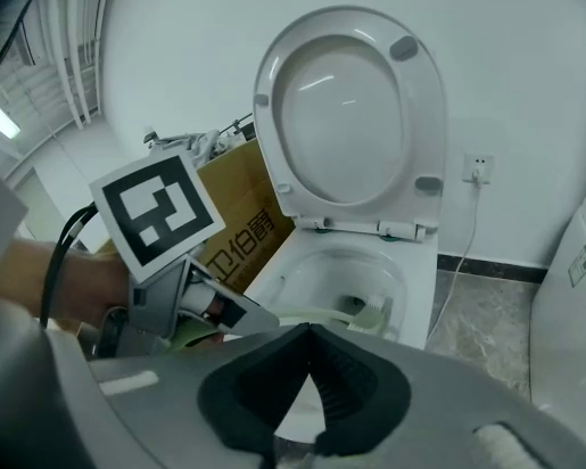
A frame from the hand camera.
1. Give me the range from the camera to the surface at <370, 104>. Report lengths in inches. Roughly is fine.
8 in
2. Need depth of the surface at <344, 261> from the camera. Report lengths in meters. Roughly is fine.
0.42 m
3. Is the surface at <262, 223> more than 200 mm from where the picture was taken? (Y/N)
Y
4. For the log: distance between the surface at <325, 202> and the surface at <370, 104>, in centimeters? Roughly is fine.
20 cm
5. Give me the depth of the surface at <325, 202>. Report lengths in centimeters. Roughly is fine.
35 cm
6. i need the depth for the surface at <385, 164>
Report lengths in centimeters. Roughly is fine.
25 cm
